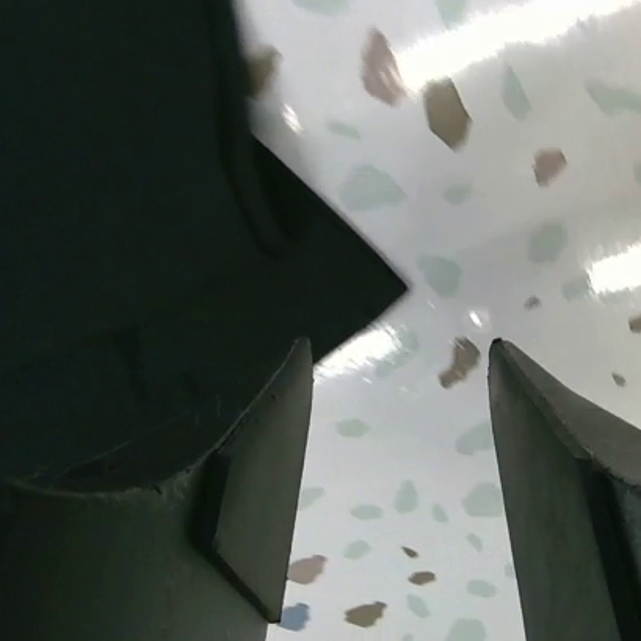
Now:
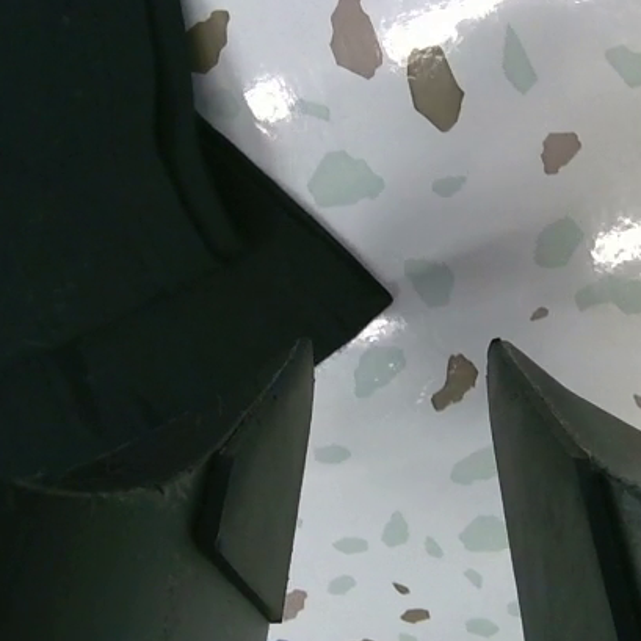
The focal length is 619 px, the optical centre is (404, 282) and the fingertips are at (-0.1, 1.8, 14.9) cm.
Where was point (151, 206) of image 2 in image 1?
[207, 207]
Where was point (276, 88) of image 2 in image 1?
[315, 111]
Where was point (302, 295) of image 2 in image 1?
[331, 285]
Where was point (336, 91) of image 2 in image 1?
[364, 114]
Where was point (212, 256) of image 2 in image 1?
[259, 250]
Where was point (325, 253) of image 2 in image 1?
[351, 249]
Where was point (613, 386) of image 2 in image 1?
[595, 366]
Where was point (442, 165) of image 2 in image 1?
[452, 177]
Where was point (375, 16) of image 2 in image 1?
[397, 54]
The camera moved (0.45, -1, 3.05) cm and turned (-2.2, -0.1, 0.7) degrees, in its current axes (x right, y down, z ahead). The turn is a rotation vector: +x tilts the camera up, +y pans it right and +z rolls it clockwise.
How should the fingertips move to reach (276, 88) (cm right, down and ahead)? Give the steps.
In image 1: (315, 111)
Lens distortion: small
With the camera's turn undone = (315, 111) rotated by (2.2, 0.1, -0.7) degrees = (313, 86)
Shift in x = 313 - 276 = 37 px
Pixels from centre = 313 - 404 = -91 px
Depth = (focal length * move right - pixels from centre * move ahead) / shift = (619 * 0.45 - (-91) * 3.05) / 37 = (278.55 - (-277.55)) / 37 = 556.1 / 37 = 15.0 cm
Right of the camera = (x - centre x) * depth / focal length = (276 - 404) * 15.0 / 619 = -3.1 cm
Down from the camera = (y - centre y) * depth / focal length = (88 - 282) * 15.0 / 619 = -4.7 cm
From the fingertips = (right, down, depth) - fingertips = (-3.1, -4.7, 15.0) - (-0.1, 1.8, 14.9) = (-3.0, -6.5, 0.1) cm
Between the fingers? no
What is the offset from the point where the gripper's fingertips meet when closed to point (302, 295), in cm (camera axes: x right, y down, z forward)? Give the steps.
In image 1: (331, 285)
Lens distortion: small
With the camera's turn undone = (331, 285) rotated by (2.2, 0.1, -0.7) degrees = (332, 262)
Shift in y = 262 - 295 = -33 px
Pixels from centre = 262 - 282 = -20 px
Depth = (focal length * move down - pixels from centre * move ahead) / shift = (619 * (-1) - (-20) * 3.05) / (-33) = (-619 - (-61)) / (-33) = -558 / (-33) = 16.9 cm
Right of the camera = (x - centre x) * depth / focal length = (302 - 404) * 16.9 / 619 = -2.8 cm
Down from the camera = (y - centre y) * depth / focal length = (295 - 282) * 16.9 / 619 = 0.4 cm
From the fingertips = (right, down, depth) - fingertips = (-2.8, 0.4, 16.9) - (-0.1, 1.8, 14.9) = (-2.7, -1.4, 2.0) cm
Between the fingers? no
